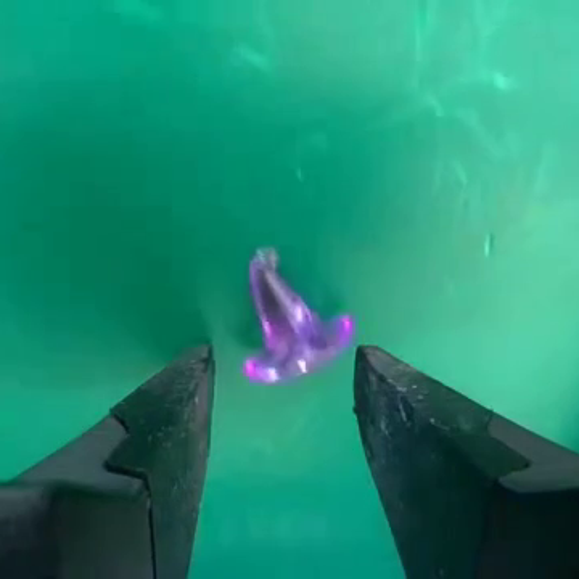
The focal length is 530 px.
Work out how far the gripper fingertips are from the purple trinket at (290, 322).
0.011 meters
